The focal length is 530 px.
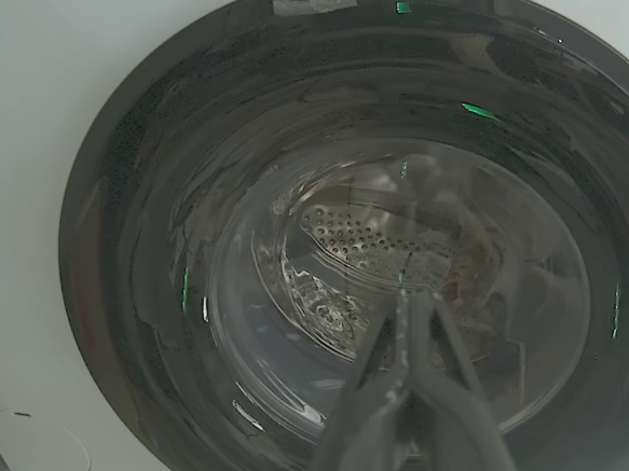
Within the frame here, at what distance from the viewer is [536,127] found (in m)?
0.318

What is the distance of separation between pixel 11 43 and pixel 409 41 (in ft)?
0.896

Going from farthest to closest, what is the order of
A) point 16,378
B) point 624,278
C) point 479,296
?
point 16,378
point 479,296
point 624,278

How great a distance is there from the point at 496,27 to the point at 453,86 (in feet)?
0.139

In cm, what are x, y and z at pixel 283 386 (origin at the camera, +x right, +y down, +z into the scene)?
(-2.9, 14.0, 49.8)

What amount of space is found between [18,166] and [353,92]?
0.892 feet

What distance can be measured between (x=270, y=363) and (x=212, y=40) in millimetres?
281

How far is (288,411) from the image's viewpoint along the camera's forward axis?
49.6cm

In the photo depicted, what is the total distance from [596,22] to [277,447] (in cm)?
42.9

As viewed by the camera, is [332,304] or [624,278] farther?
[332,304]

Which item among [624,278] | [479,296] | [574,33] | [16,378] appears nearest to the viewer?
[574,33]

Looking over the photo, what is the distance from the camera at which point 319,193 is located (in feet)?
1.378

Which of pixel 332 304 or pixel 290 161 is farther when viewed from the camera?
pixel 332 304

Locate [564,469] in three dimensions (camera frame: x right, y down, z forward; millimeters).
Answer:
(214, 204, 415)

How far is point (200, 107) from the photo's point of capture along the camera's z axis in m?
0.359

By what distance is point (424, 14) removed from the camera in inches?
11.73

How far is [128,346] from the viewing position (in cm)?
45.9

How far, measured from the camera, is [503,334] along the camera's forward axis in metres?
0.444

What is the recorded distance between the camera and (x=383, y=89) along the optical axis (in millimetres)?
331

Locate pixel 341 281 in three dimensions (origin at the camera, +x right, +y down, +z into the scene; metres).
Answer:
(0.024, 0.042, 0.480)

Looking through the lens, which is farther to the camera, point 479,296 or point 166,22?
point 479,296

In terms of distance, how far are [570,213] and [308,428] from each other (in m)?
0.308

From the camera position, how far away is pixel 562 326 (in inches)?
15.72
